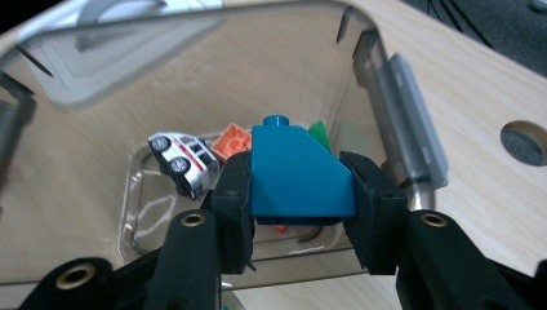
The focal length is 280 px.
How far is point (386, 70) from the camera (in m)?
0.16
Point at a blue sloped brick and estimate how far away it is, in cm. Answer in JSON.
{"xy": [297, 173], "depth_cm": 9.5}
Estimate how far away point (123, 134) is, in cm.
29.7
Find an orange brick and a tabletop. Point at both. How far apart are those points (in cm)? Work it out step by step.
Orange brick: at (232, 141), depth: about 25.6 cm
Tabletop: at (524, 141), depth: about 27.9 cm
Gap across the image: about 28.9 cm
Depth gap = 27.9 - 25.6 = 2.3 cm
Total distance = sqrt(gap across the image^2 + depth gap^2) = sqrt(28.9^2 + 2.3^2) = 29.0 cm
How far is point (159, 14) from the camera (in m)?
0.18
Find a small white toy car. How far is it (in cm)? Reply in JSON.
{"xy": [179, 158], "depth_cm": 22.9}
